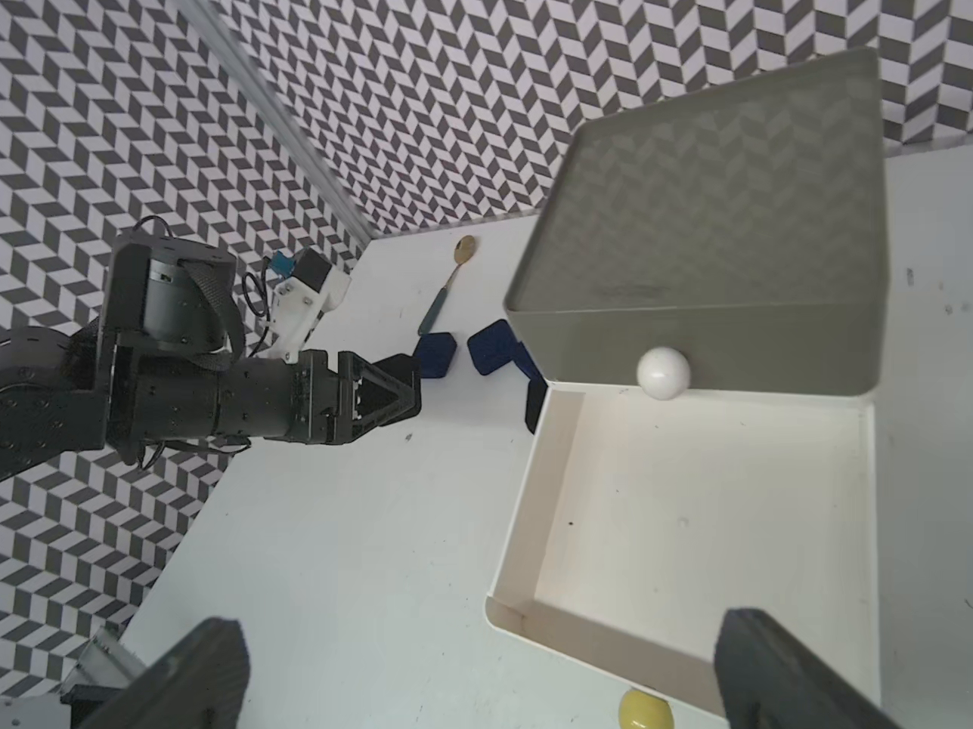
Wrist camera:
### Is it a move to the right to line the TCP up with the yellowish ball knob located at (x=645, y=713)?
Yep.

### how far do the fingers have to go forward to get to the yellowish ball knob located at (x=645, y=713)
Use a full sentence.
The yellowish ball knob located at (x=645, y=713) lies ahead of the gripper tips, along the gripper axis, by 94mm.

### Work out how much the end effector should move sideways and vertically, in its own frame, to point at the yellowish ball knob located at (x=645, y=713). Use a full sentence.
In the gripper frame, pointing the fingers straight at the yellowish ball knob located at (x=645, y=713) calls for a shift of 95mm right and 190mm down.

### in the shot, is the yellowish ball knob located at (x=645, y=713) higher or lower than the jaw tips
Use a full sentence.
In the shot, the yellowish ball knob located at (x=645, y=713) appears lower than the jaw tips.

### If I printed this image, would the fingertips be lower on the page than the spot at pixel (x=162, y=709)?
Nope.

